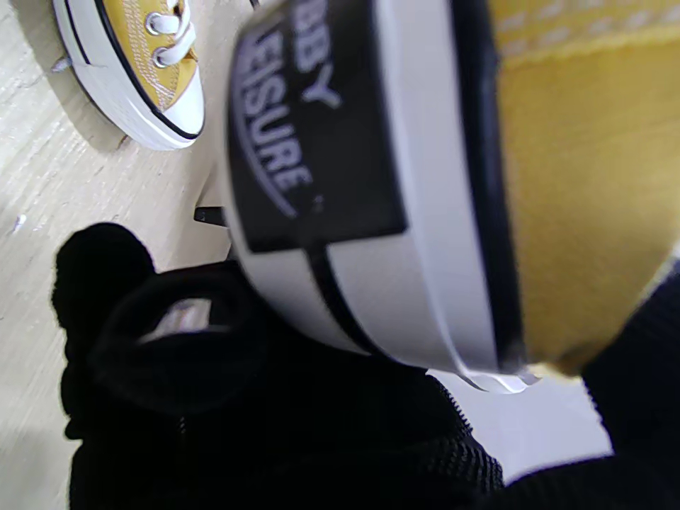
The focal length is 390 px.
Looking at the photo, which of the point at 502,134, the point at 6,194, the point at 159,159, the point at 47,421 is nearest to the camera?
the point at 502,134

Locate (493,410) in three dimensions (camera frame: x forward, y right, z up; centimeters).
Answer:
(49.8, 19.2, -19.5)

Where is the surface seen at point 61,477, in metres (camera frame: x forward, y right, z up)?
(0.280, -0.210, -0.168)

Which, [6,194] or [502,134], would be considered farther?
[6,194]

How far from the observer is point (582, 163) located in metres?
0.053

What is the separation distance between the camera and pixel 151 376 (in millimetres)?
79

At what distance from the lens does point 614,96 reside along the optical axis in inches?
1.95

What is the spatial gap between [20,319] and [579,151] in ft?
0.894

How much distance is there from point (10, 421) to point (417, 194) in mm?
284

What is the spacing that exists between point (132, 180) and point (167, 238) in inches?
3.85

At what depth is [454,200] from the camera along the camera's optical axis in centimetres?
5.4

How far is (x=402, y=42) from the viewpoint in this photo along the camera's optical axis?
0.050 meters

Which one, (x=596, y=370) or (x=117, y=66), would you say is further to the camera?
(x=117, y=66)

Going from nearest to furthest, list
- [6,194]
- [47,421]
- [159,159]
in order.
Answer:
[6,194] < [47,421] < [159,159]

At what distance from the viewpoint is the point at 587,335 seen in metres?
0.066

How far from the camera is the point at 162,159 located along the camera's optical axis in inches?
13.78

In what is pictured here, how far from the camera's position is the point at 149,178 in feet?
1.086

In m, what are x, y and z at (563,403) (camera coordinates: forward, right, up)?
(0.489, 0.273, -0.182)

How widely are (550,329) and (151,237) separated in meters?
0.360

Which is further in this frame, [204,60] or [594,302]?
[204,60]

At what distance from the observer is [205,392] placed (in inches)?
3.12

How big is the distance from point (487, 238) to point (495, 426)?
514mm

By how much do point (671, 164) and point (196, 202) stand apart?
1.513 ft
